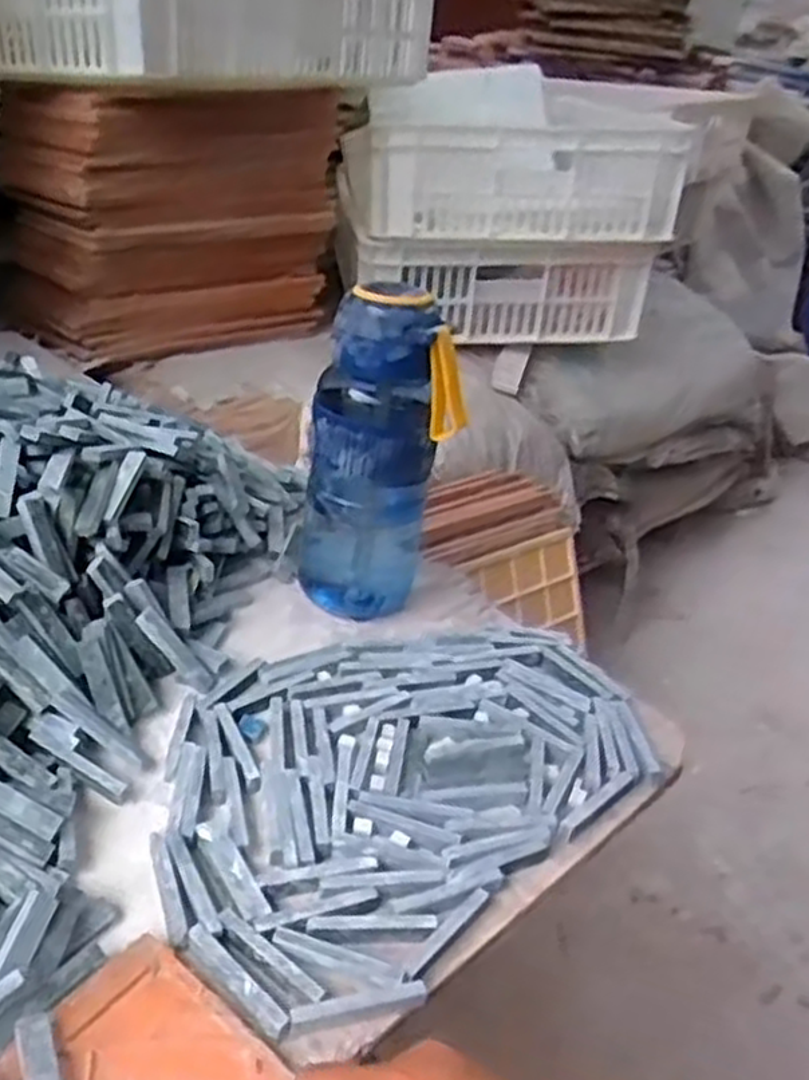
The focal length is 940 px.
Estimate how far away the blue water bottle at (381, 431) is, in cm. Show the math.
Edges: (420, 288), (328, 613)
Real size: about 23.4 cm
Apparent size = sqrt((420 - 328)^2 + (613 - 288)^2) = 338 px
Distance from the camera = focal length * real size / apparent size = 940 * 23.4 / 338 = 65.1 cm
